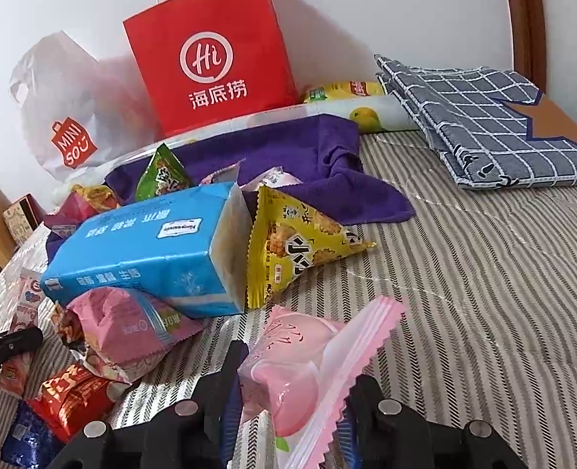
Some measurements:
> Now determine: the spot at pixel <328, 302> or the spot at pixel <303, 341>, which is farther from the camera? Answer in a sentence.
The spot at pixel <328, 302> is further away.
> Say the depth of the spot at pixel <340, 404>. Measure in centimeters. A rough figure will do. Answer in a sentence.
That's 8 cm.
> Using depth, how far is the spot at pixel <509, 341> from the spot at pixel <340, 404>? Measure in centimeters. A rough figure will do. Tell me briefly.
Around 12 cm, point to point.
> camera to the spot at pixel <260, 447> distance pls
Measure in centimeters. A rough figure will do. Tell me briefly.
Depth: 12 cm.
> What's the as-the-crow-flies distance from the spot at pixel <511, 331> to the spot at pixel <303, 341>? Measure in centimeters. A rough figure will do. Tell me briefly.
Around 13 cm.
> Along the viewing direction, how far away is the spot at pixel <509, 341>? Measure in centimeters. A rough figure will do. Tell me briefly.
Depth: 13 cm.
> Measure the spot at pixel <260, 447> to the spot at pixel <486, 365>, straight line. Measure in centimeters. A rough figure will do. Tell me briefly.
12 cm
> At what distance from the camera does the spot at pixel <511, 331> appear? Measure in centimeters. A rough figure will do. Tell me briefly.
Depth: 13 cm.
